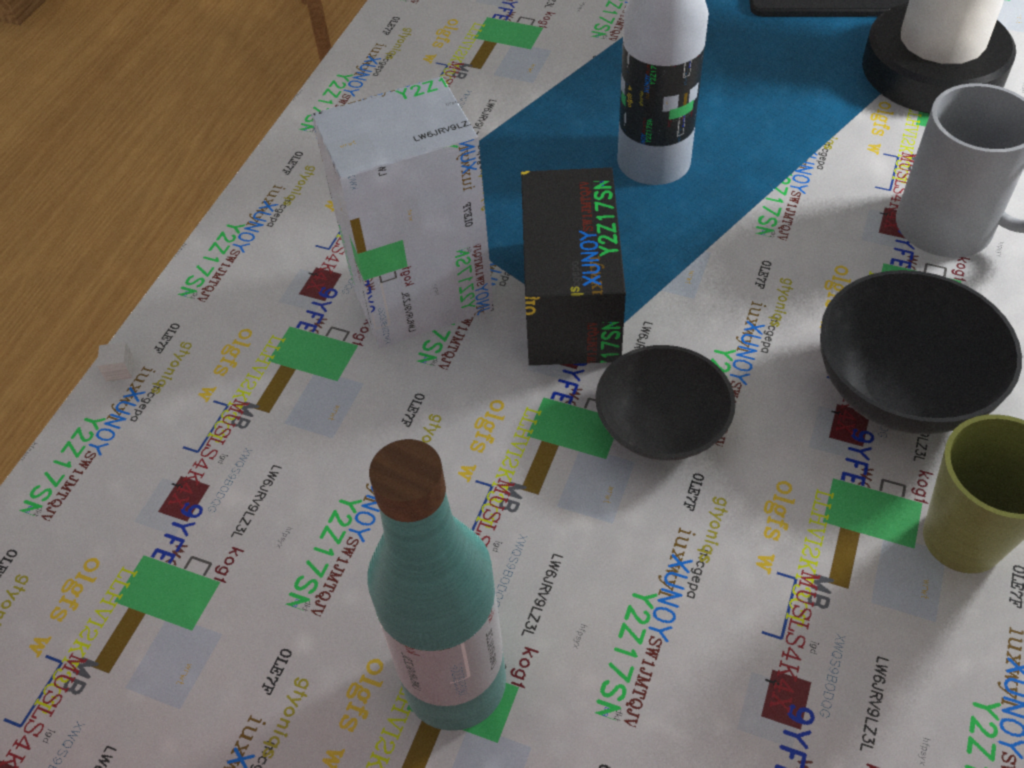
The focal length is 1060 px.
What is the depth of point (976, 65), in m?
0.875
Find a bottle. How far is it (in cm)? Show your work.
Position in the image: (434, 592)
Edges: (373, 604), (491, 564)
Size in pixels = √((491 − 373)² + (604 − 564)²) = 125 px
True size ≈ 5.8 cm
Depth = focal length × true size ÷ size in pixels = 1060 × 5.8 ÷ 125 = 49.2 cm
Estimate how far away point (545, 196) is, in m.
0.749
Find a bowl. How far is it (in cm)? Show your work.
Position in the image: (665, 402)
Edges: (620, 357), (710, 446)
Size in pixels = √((710 − 620)² + (446 − 357)²) = 127 px
True size ≈ 8.6 cm
Depth = focal length × true size ÷ size in pixels = 1060 × 8.6 ÷ 127 = 71.8 cm
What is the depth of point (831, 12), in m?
0.974
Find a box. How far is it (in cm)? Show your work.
Position in the image: (572, 267)
Edges: (570, 169), (578, 363)
Size in pixels = √((578 − 570)² + (363 − 169)²) = 194 px
True size ≈ 14.0 cm
Depth = focal length × true size ÷ size in pixels = 1060 × 14.0 ÷ 194 = 76.5 cm
